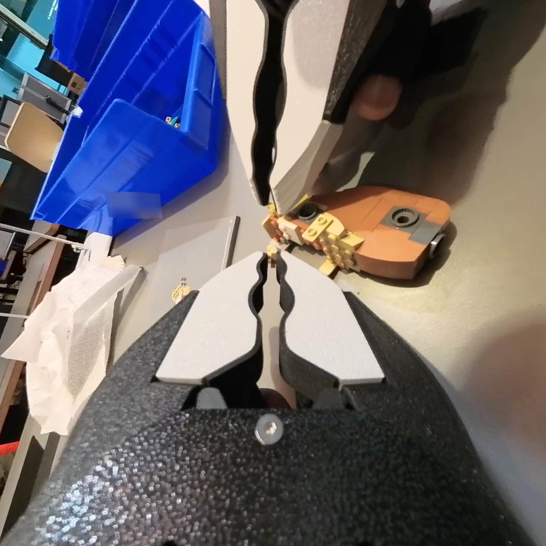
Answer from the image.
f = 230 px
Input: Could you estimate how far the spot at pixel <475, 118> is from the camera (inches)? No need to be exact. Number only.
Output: 5
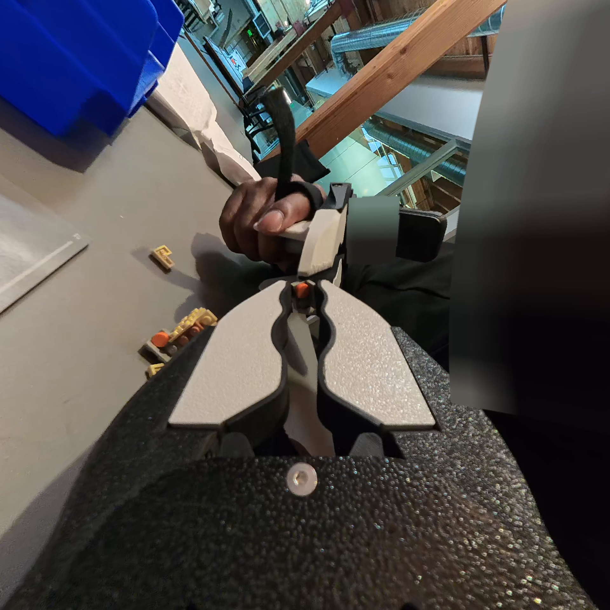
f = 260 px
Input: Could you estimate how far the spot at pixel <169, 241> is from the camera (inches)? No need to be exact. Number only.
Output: 8
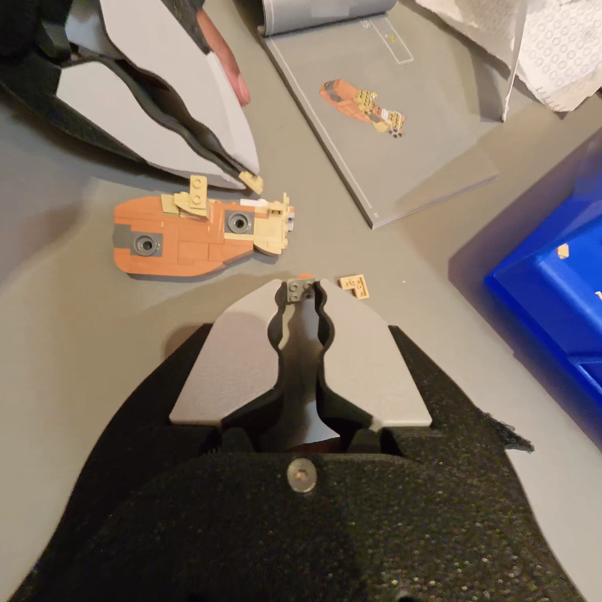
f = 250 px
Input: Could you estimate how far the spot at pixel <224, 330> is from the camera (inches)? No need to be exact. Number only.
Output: 4
